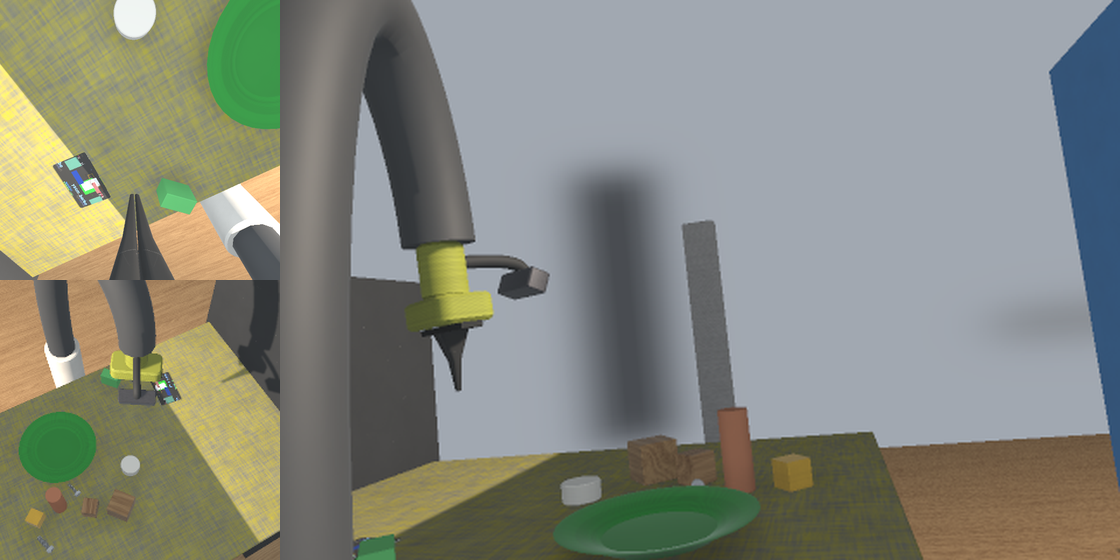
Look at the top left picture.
Compared with the jaws, is the card @ 82,180 on the left or the right?
A: left B: right
A
up or down in the picture so the gripper points at the plate @ 268,55
A: down B: up
B
Tell the distance of the fingers tips to the block @ 176,196.
A: 7.0 cm B: 14.5 cm C: 30.0 cm
B
Q: Based on the wrist camera image, which vertical direction must the end effector shift to point directly at the cylinder @ 134,14?
A: up B: down
A
25 cm forward along the gripper axis — would that still leave it short of the plate @ 268,55?
A: Yes B: No
B
lateral delta fingertips to the plate @ 268,55
A: right 15.8 cm B: left 15.8 cm
A
Give the lateral move that would center the gripper on the cylinder @ 134,14. I need it in cm.
Right 0.3 cm.
